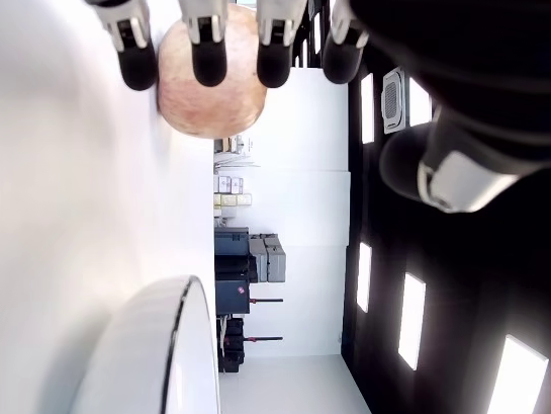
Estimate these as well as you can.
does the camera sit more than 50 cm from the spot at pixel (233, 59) No
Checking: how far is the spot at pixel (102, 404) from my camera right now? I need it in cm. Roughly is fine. 8 cm from the camera.
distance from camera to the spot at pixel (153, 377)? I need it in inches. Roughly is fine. 3 in.
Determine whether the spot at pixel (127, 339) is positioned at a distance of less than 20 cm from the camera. Yes
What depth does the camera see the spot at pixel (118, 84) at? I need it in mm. Depth: 159 mm.
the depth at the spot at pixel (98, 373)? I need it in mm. 86 mm.
